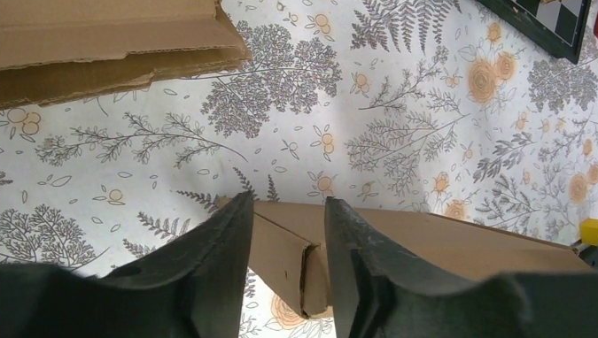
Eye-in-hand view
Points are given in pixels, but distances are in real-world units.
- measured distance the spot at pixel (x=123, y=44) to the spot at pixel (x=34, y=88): 49 mm.
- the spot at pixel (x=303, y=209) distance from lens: 275 mm.
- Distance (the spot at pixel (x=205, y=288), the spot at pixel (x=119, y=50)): 131 mm.
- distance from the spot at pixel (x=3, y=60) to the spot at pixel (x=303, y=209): 190 mm.
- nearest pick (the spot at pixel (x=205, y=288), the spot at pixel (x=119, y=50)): The spot at pixel (x=205, y=288).
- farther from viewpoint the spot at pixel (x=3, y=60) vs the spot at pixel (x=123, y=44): The spot at pixel (x=123, y=44).
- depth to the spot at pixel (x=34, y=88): 176 mm.
